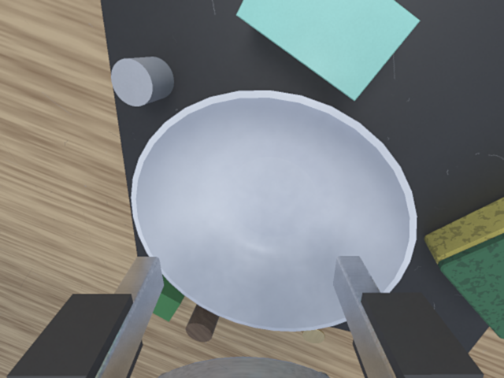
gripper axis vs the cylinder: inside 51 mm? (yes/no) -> no
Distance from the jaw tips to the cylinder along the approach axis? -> approximately 54 mm
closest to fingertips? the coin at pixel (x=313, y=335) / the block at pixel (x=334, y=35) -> the block
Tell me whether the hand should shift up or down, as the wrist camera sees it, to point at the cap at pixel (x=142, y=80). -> up
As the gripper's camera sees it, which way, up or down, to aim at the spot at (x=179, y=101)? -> up
